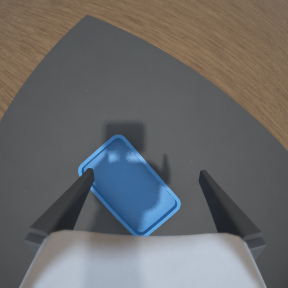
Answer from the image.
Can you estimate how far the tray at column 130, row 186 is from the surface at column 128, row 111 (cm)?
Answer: 16.5 cm
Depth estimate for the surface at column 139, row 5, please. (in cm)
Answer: 111.2 cm
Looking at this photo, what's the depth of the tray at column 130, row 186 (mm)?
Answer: 360 mm
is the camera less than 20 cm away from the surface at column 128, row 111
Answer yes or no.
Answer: no
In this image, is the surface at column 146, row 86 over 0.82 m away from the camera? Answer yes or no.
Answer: no
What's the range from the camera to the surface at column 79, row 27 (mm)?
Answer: 393 mm
